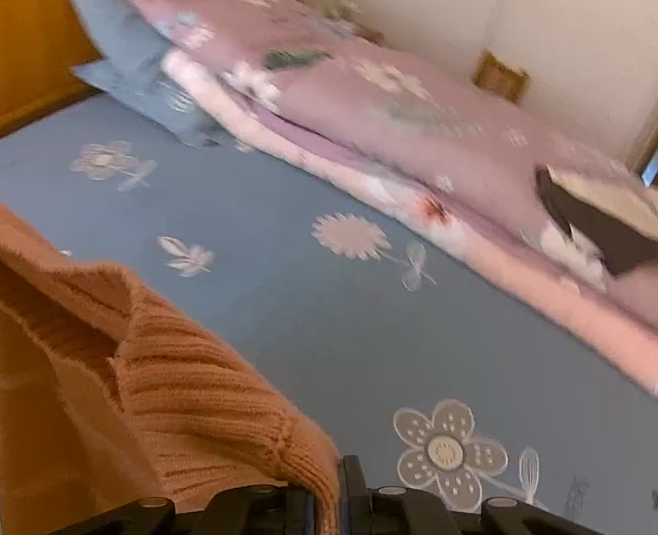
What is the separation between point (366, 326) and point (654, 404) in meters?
0.566

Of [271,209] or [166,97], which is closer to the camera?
[271,209]

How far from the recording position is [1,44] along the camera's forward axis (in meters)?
0.943

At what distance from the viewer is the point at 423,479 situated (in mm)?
612

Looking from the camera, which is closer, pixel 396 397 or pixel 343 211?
pixel 396 397

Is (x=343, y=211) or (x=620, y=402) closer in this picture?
(x=620, y=402)

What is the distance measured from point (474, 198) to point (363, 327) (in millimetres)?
324

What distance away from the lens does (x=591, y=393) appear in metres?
0.766

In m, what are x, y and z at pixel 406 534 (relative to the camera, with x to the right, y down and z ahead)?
(0.013, 0.045, 0.077)

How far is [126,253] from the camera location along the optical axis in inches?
32.40

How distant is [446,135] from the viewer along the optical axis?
927 millimetres

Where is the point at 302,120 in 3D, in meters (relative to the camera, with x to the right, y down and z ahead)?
(-0.054, -0.307, 1.027)

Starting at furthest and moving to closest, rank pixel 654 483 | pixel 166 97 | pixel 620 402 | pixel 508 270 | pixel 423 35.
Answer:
pixel 423 35 > pixel 166 97 > pixel 508 270 > pixel 620 402 > pixel 654 483

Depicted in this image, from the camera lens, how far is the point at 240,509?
0.083 meters

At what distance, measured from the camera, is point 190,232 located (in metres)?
0.887

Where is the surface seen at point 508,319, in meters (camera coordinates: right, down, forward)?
(0.320, 0.086, 0.865)

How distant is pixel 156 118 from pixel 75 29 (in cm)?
36.5

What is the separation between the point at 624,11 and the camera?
1.644 m

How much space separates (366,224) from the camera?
0.986m

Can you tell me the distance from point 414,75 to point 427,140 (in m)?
0.302

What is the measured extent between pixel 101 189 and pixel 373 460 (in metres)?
0.737

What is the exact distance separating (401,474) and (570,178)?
616 millimetres

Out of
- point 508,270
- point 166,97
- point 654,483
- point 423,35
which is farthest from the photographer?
point 423,35
